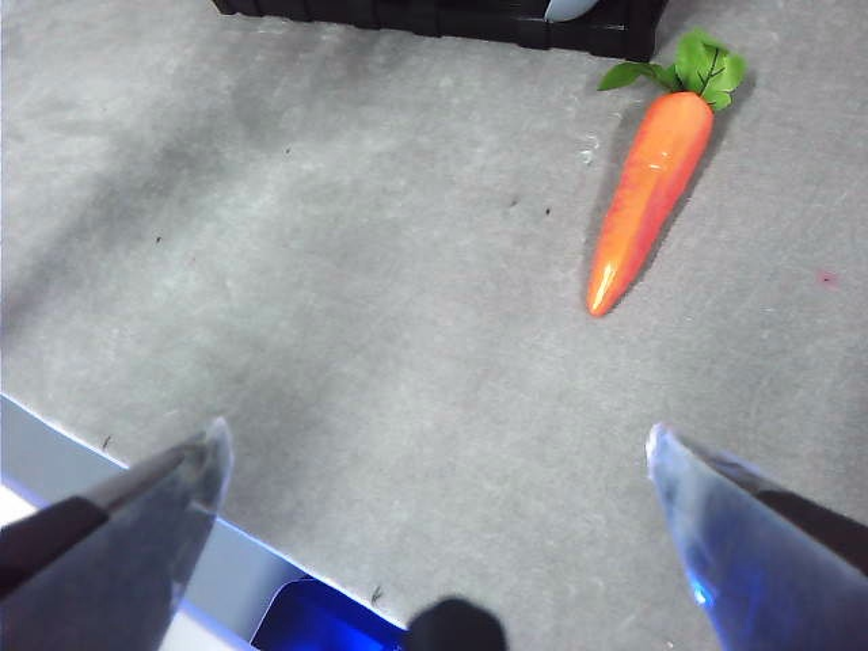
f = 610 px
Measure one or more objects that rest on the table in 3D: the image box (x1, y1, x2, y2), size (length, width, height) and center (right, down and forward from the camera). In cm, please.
1. orange toy carrot: [587, 30, 746, 316]; [17.4, 7.5, 3.9]; [11.3, -9.3, 36.2] cm

